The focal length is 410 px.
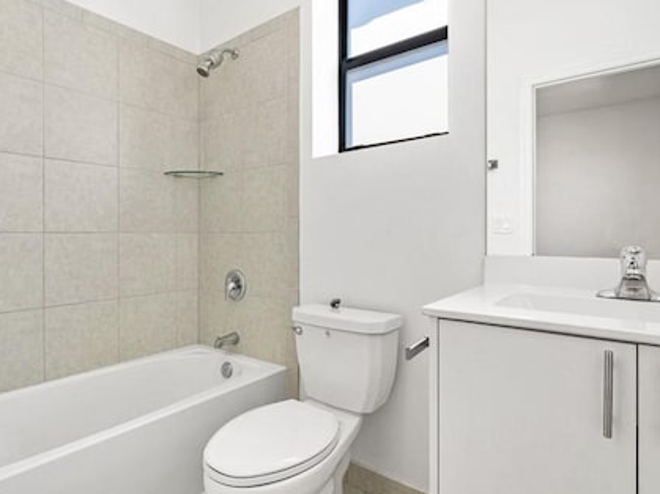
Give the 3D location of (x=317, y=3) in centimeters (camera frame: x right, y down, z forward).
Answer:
(-6, -112, 183)

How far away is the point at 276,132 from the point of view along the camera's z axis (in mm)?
1959

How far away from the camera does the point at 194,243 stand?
91.4 inches

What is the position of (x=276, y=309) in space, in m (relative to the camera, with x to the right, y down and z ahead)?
(-0.27, 0.29, 2.01)

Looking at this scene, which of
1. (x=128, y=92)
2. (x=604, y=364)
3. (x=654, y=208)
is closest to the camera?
(x=604, y=364)

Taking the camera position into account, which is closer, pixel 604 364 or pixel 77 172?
pixel 604 364

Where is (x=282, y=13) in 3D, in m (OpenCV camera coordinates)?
(-0.23, -1.13, 1.91)

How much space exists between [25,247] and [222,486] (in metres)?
1.26

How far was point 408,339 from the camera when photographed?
64.0 inches

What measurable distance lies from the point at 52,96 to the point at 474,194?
177 cm

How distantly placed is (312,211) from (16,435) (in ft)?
4.79

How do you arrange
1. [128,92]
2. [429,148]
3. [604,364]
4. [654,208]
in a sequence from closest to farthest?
[604,364]
[654,208]
[429,148]
[128,92]

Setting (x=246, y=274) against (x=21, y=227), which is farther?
(x=246, y=274)

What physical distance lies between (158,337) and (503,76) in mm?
1960

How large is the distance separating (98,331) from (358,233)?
4.23 feet

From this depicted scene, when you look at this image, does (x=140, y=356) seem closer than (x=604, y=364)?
No

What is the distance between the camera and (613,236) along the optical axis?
126 cm

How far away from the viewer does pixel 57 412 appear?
5.46 ft

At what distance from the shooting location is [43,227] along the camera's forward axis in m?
1.66

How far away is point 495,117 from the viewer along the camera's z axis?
141cm

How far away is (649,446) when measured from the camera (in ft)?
2.57

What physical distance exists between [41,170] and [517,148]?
1846mm

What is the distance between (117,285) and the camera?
1942 mm
